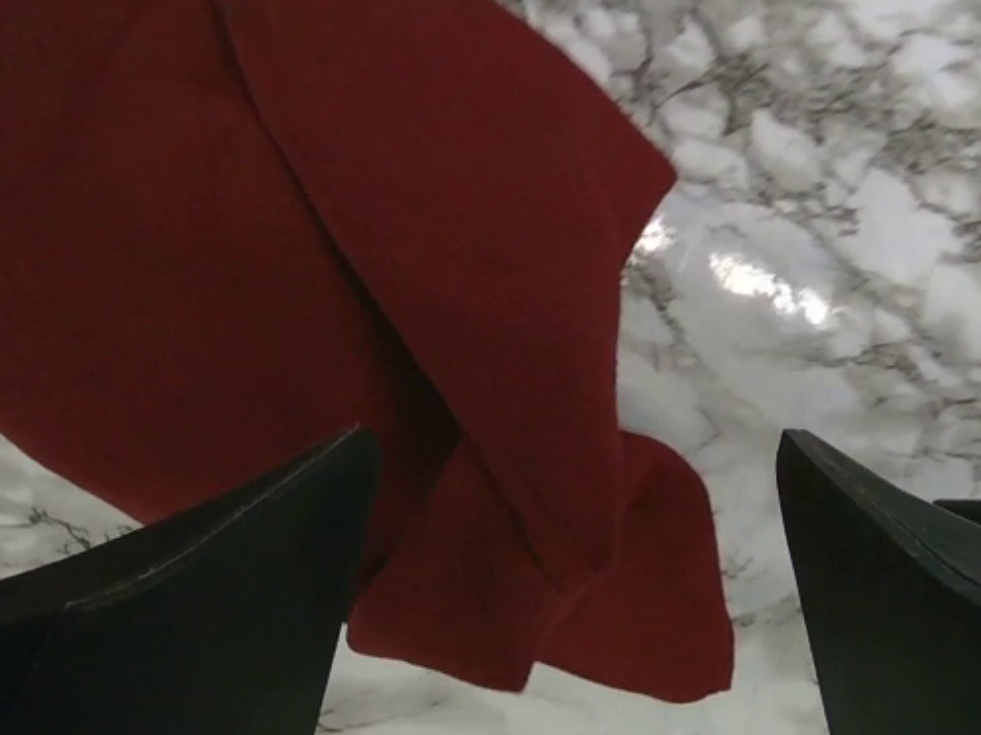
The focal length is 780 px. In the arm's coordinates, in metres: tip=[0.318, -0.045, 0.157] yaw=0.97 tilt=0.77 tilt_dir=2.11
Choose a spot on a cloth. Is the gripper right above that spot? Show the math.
Cloth: at (294, 195)
Going straight down, the gripper lands at: (521, 401)
Error right in the image ≈ -0.046 m
Error up in the image ≈ 0.049 m
Image right, in the arm's axes = (cos(yaw), sin(yaw)) = (cos(0.97), sin(0.97)) = (0.565, 0.825)
Image up, in the arm's axes = (-sin(yaw), cos(yaw)) = (-0.825, 0.565)
Move = error right × image right + error up × image up = -0.046 × (0.565, 0.825) + 0.049 × (-0.825, 0.565) = (-0.066, -0.010) m
New position = tip + move = (0.318, -0.045) + (-0.066, -0.010) = (0.252, -0.055) m
Distance to move = √((-0.066)² + (-0.010)²) = 0.067 m
Lined up (within 0.02 m)? 0.067 ≥ 0.02, so no
